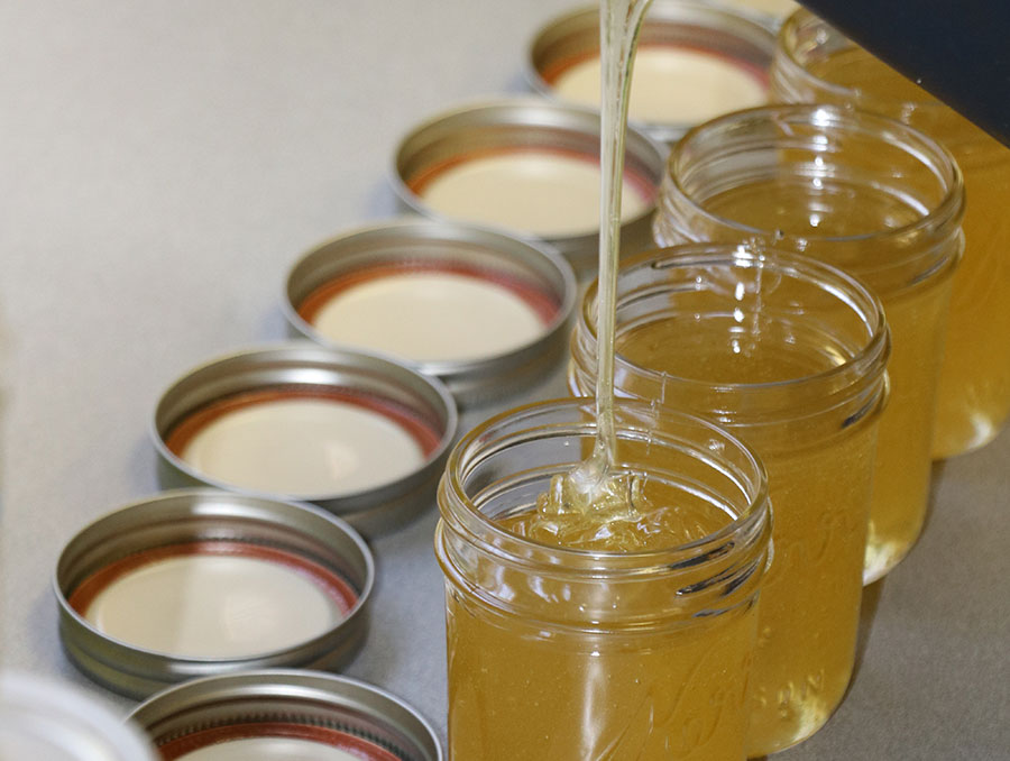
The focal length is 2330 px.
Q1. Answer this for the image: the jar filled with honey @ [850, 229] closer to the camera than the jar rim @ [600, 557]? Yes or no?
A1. no

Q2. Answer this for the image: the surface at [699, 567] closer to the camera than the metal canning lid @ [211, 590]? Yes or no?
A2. yes

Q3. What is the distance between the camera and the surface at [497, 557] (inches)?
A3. 17.5 inches

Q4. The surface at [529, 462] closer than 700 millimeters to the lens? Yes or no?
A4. yes

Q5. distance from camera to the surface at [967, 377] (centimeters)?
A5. 59.9 centimeters

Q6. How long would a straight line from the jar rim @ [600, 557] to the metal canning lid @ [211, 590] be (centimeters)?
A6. 14.9 centimeters

